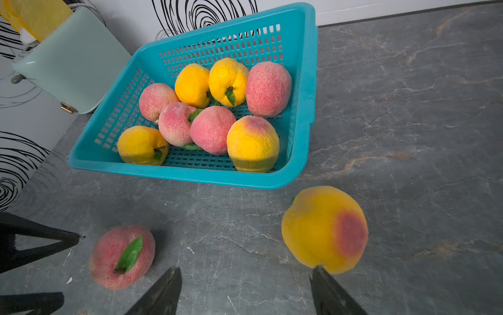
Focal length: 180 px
Prompt: Based on this camera view, which vertical direction (up or down) moves the gripper toward the pink peach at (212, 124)?
Response: up

Prompt: Would the gripper's fingertips need to travel more than 20 inches in a straight line to reach the teal basket at (275, 35)? True or false?
Response: false

Prompt: Should the gripper move right or left so that it ends up farther from the pink peach?
Response: right

